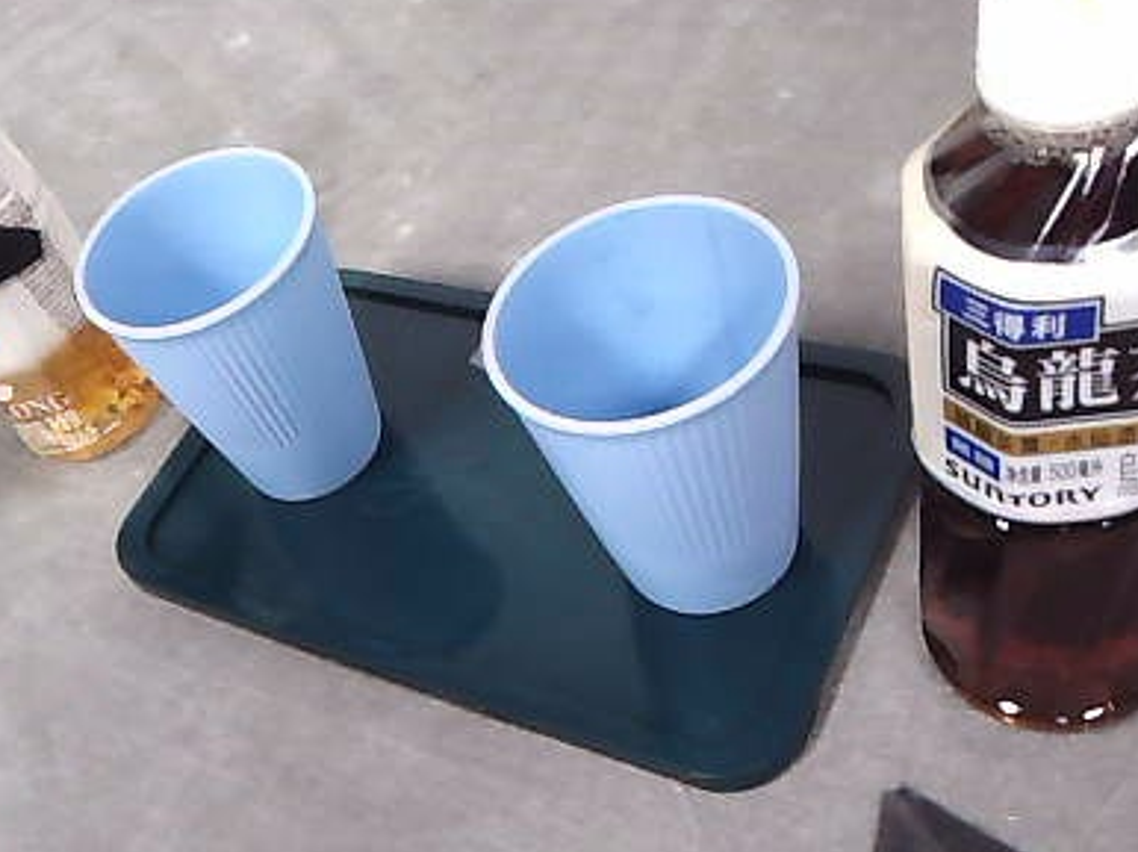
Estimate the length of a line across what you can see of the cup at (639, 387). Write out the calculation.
Actual span ≈ 11.6 cm
Opposite edges: (639, 201), (639, 591)
Span in pixels = 591 - 201 = 390 px
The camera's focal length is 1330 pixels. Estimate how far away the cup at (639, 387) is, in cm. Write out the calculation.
Distance = focal length · actual span / span in pixels = 1330 · 11.6 / 390 = 39.6 cm
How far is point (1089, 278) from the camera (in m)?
0.234
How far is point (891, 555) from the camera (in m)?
0.403
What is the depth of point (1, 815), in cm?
45.4
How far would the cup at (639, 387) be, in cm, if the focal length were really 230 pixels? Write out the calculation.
Distance = focal length · actual span / span in pixels = 230 · 11.6 / 390 = 6.8 cm
